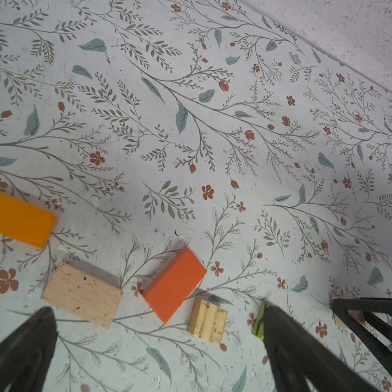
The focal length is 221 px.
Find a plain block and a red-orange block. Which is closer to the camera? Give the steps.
Plain block: at (83, 294), depth ≈ 18.1 cm
Red-orange block: at (174, 285), depth ≈ 20.5 cm
Comparison: 18.1 < 20.5
Closer: plain block
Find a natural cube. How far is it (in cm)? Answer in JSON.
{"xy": [207, 321], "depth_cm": 20.5}
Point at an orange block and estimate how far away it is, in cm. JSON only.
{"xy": [12, 218], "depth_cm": 18.1}
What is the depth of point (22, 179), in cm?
20.4
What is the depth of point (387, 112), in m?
0.412
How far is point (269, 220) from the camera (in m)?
0.272
